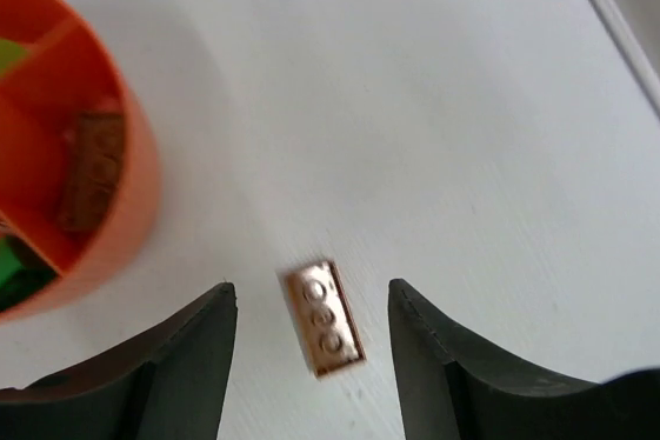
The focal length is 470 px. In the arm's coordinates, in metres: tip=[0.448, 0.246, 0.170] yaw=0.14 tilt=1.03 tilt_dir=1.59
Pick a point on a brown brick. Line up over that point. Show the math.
Brown brick: at (324, 318)
Where the gripper would land: (275, 296)
Gap right in the image ≈ 0.029 m
Gap up in the image ≈ -0.013 m
Image right, in the arm's axes = (cos(yaw), sin(yaw)) = (cos(0.14), sin(0.14)) = (0.990, 0.140)
Image up, in the arm's axes = (-sin(yaw), cos(yaw)) = (-0.140, 0.990)
Move = gap right · image right + gap up · image up = 0.029 · (0.990, 0.140) + (-0.013) · (-0.140, 0.990) = (0.031, -0.009) m
Goal = tip + move = (0.448, 0.246) + (0.031, -0.009) = (0.479, 0.237) m
Distance to move = √(0.031² + (-0.009)²) = 0.032 m
Lined up before moving (within 0.02 m)? 0.032 ≥ 0.02, so no
